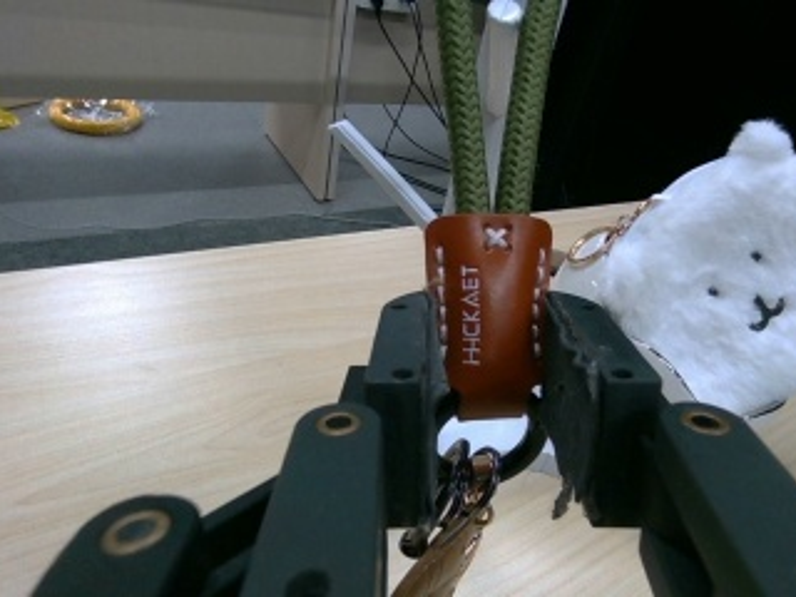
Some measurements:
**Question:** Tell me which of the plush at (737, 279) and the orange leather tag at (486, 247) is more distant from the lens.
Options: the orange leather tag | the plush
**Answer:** the plush

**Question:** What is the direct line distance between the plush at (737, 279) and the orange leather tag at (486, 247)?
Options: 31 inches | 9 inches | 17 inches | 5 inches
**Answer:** 9 inches

